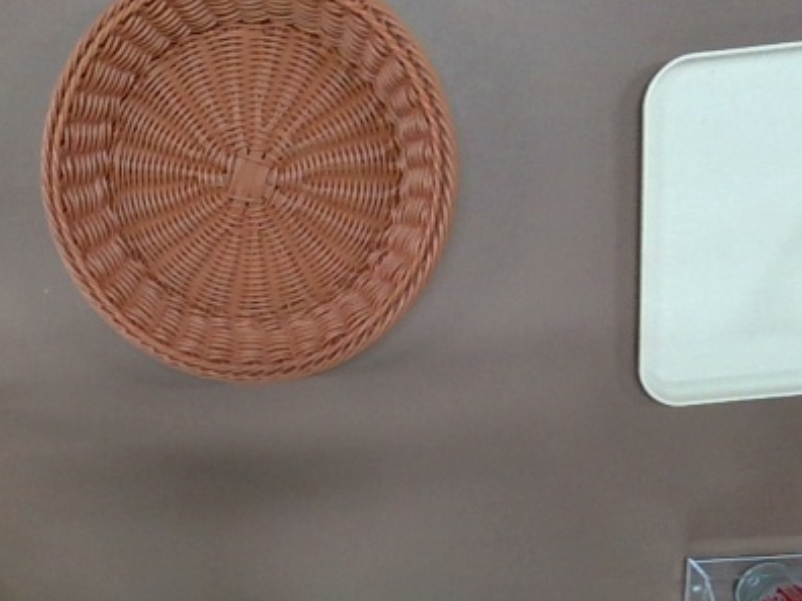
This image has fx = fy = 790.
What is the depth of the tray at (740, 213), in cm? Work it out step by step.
Physical span ≈ 26.5 cm
Opposite edges: (784, 45), (784, 395)
Span in the image = 395 - 45 = 350 px
Distance from the camera = focal length × physical span / span in the image = 790 × 26.5 / 350 = 59.8 cm
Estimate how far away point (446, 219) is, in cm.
55.2
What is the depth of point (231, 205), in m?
0.599
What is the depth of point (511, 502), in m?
0.671
